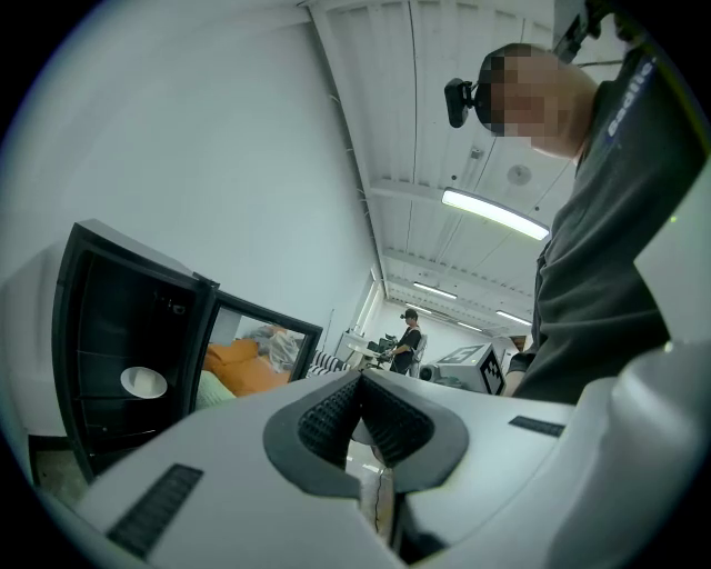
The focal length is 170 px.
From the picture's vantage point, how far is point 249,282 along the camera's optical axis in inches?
42.08

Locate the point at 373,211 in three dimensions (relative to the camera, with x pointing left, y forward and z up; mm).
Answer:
(-243, 2451, 1146)

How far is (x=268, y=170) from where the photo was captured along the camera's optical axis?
0.901m

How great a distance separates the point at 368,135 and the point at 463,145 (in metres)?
0.986

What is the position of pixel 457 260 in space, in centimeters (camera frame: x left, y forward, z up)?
(-191.3, 294.8, 49.0)

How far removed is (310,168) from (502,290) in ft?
13.010

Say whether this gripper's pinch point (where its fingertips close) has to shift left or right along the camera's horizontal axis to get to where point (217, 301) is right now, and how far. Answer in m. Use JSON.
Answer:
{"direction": "left", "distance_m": 0.379}

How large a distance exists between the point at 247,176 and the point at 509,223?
212.2 centimetres

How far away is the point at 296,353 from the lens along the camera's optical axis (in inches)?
21.44

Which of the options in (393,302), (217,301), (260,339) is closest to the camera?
(217,301)

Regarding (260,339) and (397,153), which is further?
(397,153)

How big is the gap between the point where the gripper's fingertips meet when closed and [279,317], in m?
0.456

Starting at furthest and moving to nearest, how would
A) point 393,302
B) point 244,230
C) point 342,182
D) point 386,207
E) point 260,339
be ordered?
point 393,302 > point 386,207 > point 342,182 > point 244,230 > point 260,339

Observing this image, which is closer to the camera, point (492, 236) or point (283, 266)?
point (283, 266)

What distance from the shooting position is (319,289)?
6.590ft

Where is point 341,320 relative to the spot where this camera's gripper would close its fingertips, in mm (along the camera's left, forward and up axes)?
(304, 2860, -573)

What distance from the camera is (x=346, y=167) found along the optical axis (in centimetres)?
169.2

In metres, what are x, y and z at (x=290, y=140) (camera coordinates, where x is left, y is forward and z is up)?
(0.487, 0.935, 1.050)

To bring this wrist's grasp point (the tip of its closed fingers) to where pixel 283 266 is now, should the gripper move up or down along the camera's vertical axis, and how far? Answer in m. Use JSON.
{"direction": "up", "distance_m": 0.222}

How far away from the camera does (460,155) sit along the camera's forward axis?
125.0 centimetres

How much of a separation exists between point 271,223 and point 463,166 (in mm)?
1908

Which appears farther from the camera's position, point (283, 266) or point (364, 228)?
point (364, 228)

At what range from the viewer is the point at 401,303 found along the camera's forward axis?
190.66 inches

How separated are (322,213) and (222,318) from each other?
1.478 meters

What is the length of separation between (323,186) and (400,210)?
1.378 m

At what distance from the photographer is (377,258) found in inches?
156.02

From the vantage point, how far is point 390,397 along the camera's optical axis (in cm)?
7.7
